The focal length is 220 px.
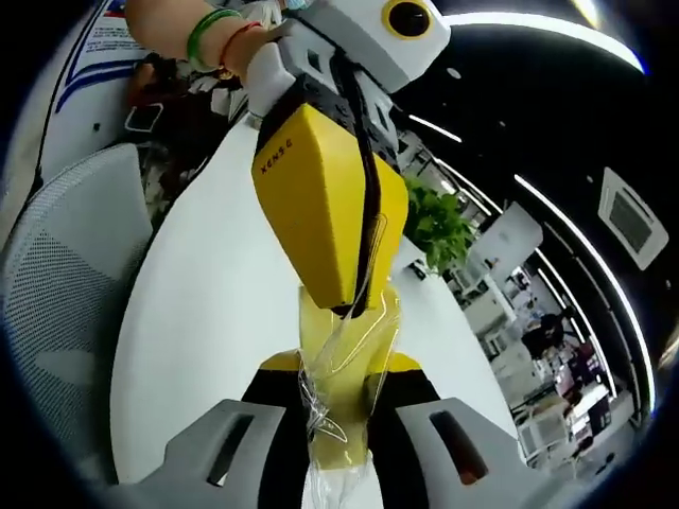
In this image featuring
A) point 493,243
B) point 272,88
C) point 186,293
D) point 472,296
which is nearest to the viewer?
point 272,88

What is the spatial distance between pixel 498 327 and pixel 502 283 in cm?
271.4

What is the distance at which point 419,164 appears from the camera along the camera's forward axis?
5239mm

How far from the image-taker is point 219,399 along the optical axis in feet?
0.639

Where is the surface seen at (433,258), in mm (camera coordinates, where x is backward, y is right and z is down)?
(-652, 284, 22)

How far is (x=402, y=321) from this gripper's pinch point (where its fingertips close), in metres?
0.494

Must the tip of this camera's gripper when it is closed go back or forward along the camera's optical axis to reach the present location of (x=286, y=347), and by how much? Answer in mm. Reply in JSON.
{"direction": "forward", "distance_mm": 189}

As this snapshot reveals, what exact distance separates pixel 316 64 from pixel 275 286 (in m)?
0.371

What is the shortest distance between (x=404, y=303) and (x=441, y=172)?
5455 millimetres

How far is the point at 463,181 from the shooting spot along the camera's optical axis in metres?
4.929

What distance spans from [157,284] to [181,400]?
16.3 centimetres

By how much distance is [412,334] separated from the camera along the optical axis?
0.559m

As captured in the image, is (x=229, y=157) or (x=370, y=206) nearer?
(x=370, y=206)

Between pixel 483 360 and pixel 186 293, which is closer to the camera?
pixel 186 293

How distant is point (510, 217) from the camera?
442.6cm

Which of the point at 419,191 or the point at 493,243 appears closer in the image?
the point at 419,191

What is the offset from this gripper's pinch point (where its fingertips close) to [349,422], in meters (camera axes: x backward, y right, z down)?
(0.055, -0.008, 0.015)

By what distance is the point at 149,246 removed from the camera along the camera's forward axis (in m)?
0.260

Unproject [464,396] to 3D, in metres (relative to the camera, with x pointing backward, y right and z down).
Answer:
(-0.484, 0.362, 0.428)

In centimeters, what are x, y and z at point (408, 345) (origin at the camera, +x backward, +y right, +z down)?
(-51.5, 17.2, 23.9)

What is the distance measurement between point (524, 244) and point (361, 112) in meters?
6.098

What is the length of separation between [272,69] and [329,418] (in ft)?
0.439

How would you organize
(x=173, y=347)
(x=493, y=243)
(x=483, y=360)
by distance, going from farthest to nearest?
(x=493, y=243)
(x=483, y=360)
(x=173, y=347)

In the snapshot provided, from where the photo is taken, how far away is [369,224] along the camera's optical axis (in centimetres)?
6.2

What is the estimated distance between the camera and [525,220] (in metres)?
4.158

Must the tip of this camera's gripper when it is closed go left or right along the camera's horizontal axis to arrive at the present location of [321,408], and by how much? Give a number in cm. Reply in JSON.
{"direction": "left", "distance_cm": 1.9}

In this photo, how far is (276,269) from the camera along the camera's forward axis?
1.393 feet
